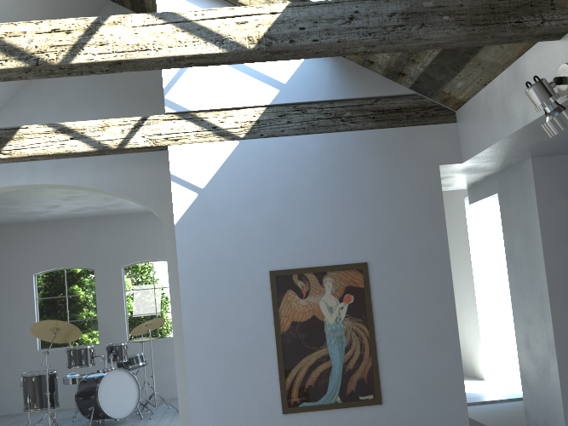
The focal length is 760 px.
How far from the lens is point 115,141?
564cm

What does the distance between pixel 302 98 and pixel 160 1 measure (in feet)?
4.33

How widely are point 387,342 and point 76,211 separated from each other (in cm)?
679

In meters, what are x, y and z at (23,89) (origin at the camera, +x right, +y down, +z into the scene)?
(-2.40, -1.13, 6.90)

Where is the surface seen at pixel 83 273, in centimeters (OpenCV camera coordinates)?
(-320, 95, 1190)

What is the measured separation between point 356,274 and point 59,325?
490 cm

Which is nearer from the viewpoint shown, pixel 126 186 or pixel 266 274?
pixel 266 274

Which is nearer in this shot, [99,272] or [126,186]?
[126,186]

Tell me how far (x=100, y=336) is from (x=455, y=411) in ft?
24.3

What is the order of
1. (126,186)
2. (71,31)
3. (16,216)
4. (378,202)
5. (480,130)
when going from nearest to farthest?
(71,31), (480,130), (378,202), (126,186), (16,216)

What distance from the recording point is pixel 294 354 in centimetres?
553

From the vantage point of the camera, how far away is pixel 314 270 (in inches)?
221

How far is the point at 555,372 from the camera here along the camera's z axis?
18.8 feet

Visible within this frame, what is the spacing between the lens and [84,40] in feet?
12.1

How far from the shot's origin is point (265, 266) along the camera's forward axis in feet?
18.4

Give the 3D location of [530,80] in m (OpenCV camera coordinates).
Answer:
(1.44, -0.77, 4.48)

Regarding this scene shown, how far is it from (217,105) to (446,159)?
1.79 metres

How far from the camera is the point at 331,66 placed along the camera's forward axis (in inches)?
229

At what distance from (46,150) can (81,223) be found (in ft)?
21.3

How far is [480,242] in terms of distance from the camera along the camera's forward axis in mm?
10689

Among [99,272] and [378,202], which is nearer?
[378,202]

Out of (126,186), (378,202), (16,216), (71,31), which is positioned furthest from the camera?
(16,216)

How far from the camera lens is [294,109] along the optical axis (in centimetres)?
578
